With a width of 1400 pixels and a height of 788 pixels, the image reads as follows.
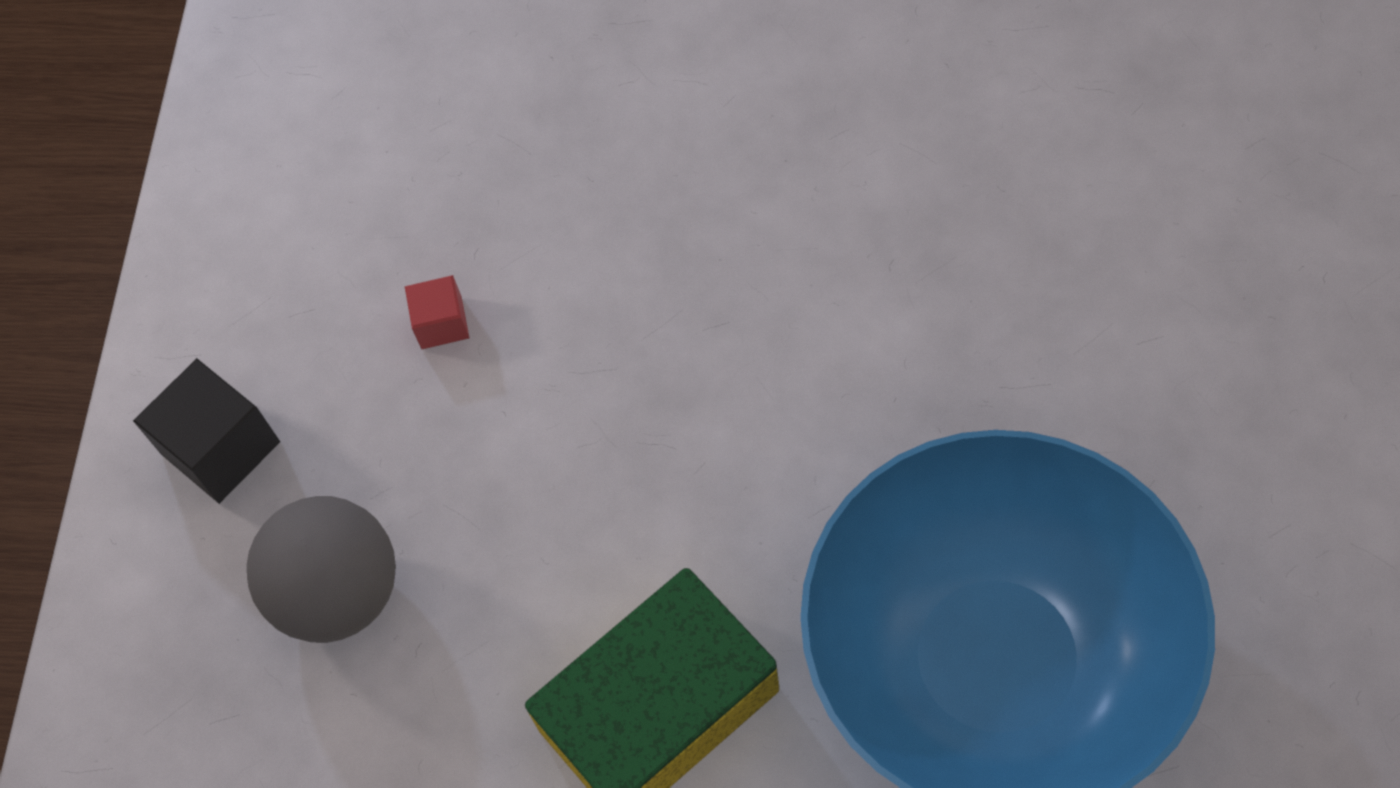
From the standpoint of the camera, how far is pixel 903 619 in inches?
32.97

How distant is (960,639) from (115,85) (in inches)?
55.52

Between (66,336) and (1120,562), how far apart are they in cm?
129.7

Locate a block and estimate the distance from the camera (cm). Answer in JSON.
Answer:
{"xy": [436, 312], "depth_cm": 90.3}

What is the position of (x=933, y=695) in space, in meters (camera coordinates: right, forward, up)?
(0.104, 0.823, -0.135)

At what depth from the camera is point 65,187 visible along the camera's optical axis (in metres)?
1.901

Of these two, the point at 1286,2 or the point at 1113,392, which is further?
the point at 1286,2

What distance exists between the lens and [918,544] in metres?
0.842

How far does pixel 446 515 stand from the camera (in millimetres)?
883

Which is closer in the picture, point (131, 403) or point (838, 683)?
point (838, 683)

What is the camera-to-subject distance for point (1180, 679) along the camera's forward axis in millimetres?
782

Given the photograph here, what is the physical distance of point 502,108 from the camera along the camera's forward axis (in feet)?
3.226

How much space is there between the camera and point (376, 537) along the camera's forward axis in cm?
82.8

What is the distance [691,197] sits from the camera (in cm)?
95.0

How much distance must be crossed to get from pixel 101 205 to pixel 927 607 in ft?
4.272

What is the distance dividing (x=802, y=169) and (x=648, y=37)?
0.393 ft

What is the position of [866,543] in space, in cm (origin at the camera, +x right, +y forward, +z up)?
(7.5, 82.8, -6.7)

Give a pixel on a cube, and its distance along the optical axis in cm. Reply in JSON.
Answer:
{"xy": [207, 430], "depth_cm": 86.5}

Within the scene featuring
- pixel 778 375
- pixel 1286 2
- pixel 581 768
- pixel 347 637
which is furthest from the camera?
pixel 1286 2
